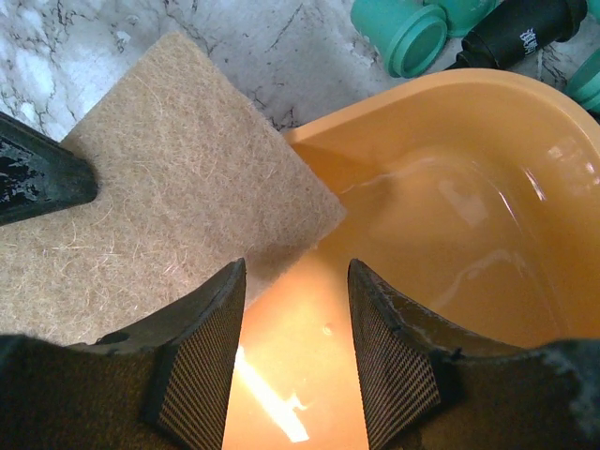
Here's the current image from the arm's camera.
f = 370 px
What's the straight distance from point (x=108, y=204) over to point (x=79, y=151), in centimetres?

2.0 cm

camera distance: point (x=391, y=157) less than point (x=202, y=131)? (Y/N)

N

So which is further, point (x=532, y=323) or point (x=79, y=151)?

point (x=532, y=323)

Say the depth of point (x=108, y=204). Give it in centimetres.

13.0 cm

For point (x=424, y=405) and point (x=38, y=47), whose distance to the camera is larger?

point (x=38, y=47)

how far away is point (x=391, y=157) from point (x=38, y=47)
Give it in centimetres.

25.5 cm

